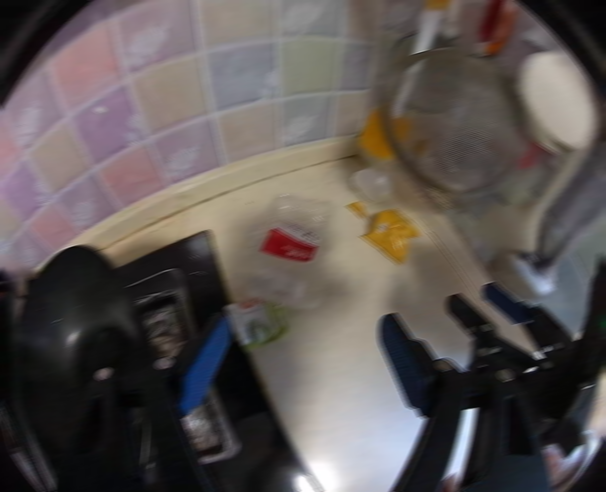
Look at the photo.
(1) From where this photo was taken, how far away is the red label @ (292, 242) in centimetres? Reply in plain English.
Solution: Its depth is about 28.1 centimeters.
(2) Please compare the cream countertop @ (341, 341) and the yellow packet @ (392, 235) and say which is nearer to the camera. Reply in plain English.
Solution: The cream countertop is closest.
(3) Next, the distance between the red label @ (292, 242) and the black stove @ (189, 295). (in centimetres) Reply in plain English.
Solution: About 15.0 centimeters, straight-line.
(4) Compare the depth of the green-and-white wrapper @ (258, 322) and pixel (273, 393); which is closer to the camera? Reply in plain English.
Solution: The closer one is pixel (273, 393).
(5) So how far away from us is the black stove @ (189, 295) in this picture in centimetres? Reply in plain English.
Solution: Close to 27.6 centimeters.
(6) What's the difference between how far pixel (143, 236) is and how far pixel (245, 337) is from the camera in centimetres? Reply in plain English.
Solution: Around 8.0 centimeters deeper.
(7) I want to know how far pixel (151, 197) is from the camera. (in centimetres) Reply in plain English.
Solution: 31.5 centimeters from the camera.
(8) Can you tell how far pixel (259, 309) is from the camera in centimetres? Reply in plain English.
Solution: I'd say 27.7 centimeters.
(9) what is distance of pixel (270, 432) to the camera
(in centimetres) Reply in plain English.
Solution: Somewhere near 19.7 centimeters.
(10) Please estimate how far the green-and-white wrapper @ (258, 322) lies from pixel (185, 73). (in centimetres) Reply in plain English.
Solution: Best guess: 32.6 centimeters.
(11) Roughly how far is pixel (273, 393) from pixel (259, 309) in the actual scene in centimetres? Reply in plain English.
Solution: Around 10.3 centimeters.
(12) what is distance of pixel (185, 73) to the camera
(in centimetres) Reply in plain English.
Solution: 19.5 centimeters, roughly.
